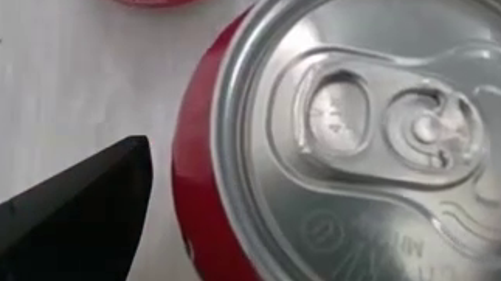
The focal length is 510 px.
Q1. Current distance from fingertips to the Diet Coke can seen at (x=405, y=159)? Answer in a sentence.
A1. The separation between the fingertips and the Diet Coke can seen at (x=405, y=159) measures 4.8 centimetres.

